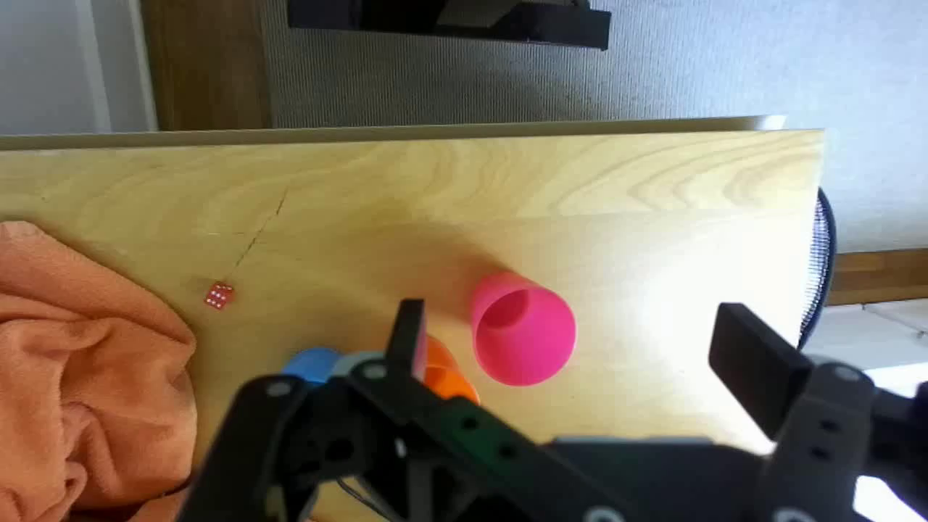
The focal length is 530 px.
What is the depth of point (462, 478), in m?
0.08
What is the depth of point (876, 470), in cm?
11.5
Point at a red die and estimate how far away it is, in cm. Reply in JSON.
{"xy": [220, 296], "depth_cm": 41.0}
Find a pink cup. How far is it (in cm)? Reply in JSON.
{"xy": [523, 323], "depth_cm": 46.4}
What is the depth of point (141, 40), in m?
1.06
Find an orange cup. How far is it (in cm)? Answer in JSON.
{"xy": [446, 381], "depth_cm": 38.6}
